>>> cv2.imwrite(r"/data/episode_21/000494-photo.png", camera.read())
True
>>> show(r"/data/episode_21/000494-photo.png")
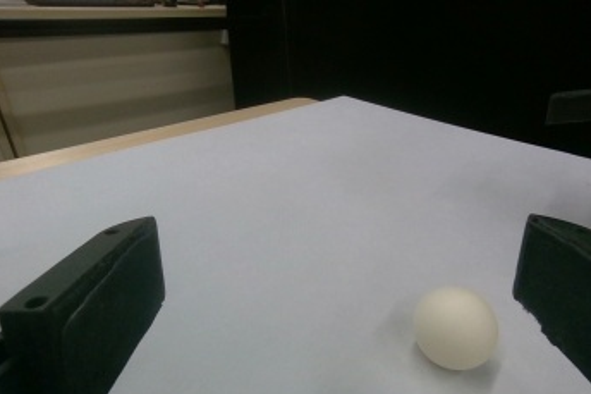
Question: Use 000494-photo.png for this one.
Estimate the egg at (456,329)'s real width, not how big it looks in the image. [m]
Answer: 0.039 metres

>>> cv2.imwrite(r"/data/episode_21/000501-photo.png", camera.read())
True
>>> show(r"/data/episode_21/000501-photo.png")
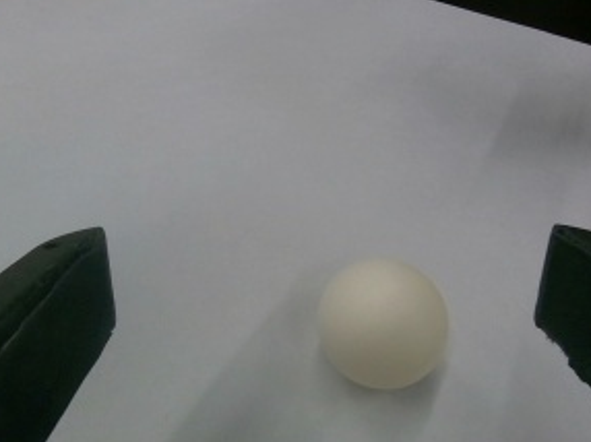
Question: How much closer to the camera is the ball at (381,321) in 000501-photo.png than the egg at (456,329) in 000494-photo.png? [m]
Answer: 0.045 metres

